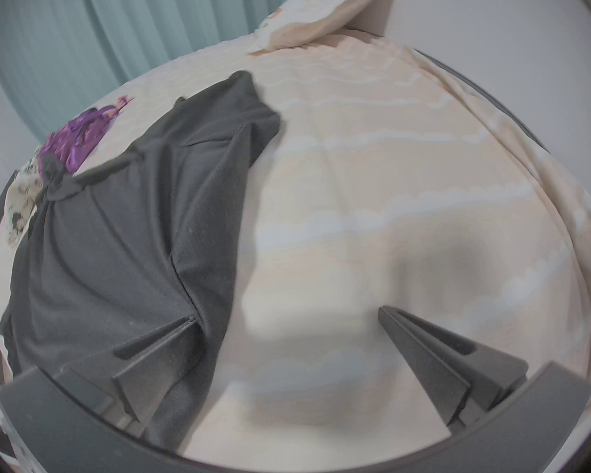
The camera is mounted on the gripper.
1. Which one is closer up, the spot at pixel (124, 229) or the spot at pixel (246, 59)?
the spot at pixel (124, 229)
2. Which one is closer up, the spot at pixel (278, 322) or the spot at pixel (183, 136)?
the spot at pixel (278, 322)
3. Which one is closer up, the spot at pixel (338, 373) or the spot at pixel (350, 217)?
the spot at pixel (338, 373)
